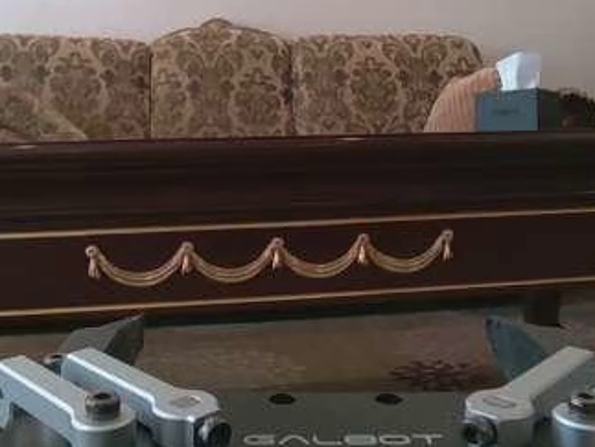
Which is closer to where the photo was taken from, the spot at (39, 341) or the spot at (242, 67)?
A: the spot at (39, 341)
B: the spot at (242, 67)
A: the spot at (39, 341)
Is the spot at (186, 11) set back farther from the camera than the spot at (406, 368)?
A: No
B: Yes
B: Yes
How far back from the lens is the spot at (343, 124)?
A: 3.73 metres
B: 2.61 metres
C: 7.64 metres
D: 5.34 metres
B: 2.61 metres
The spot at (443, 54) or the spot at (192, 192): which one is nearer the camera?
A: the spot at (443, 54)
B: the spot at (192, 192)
B: the spot at (192, 192)
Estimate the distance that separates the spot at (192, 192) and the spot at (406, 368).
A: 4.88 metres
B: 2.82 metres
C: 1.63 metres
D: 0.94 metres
D: 0.94 metres
